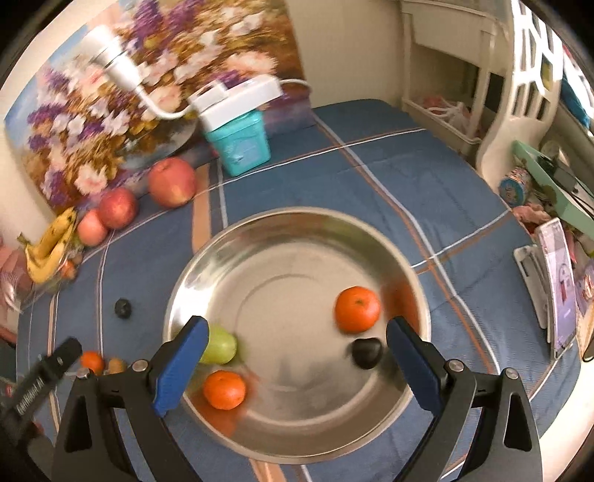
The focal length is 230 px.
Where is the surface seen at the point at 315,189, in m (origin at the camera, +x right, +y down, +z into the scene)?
(0.024, -0.082, 0.277)

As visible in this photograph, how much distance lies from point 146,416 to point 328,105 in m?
0.536

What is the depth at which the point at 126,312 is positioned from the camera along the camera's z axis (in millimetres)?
222

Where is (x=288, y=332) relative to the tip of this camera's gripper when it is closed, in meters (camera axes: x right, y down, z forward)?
(-0.008, 0.035, 0.069)

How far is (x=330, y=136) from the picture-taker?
13.42 inches

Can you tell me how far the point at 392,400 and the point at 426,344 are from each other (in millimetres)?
90

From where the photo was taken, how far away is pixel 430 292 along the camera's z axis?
0.191 metres

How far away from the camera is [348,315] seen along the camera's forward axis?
171mm

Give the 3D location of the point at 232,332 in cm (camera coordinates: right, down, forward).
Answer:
(-6.1, 7.5, 20.5)

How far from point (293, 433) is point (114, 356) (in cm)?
24.0

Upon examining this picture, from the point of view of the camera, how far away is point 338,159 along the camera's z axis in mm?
306

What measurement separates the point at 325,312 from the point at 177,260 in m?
0.182

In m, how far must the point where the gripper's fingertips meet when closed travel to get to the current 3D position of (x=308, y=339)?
0.075

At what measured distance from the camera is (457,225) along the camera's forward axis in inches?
8.66

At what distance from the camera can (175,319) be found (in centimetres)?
19.0

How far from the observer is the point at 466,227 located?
21.7cm

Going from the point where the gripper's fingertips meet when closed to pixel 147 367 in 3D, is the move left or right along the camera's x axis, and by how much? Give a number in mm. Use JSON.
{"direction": "left", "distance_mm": 55}

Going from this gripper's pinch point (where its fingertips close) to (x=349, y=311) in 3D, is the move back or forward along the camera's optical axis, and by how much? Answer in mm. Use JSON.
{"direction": "forward", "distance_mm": 42}

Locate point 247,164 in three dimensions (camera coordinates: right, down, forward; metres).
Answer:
(-0.073, -0.133, 0.313)

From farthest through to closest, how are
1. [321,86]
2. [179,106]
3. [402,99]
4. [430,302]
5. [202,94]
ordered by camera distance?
[402,99], [321,86], [179,106], [202,94], [430,302]

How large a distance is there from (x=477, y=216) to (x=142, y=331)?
0.441 m

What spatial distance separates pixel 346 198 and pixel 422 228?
9.6 centimetres

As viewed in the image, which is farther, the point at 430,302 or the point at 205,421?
the point at 430,302

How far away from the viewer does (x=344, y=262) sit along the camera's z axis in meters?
0.219

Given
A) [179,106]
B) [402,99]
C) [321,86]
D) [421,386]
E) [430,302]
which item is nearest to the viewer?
[421,386]

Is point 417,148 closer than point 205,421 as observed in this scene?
No
